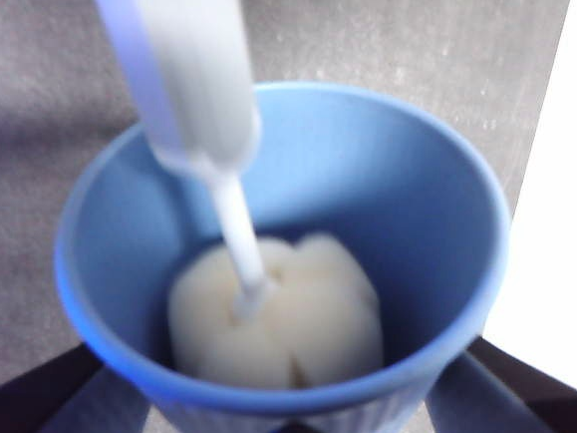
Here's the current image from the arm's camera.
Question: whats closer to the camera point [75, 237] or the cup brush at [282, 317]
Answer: Point [75, 237].

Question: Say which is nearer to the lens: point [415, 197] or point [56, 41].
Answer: Point [415, 197].

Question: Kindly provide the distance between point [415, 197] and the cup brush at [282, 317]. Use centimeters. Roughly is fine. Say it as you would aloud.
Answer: Four centimetres.

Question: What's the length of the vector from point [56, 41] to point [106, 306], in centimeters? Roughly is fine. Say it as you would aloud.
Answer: Ten centimetres.

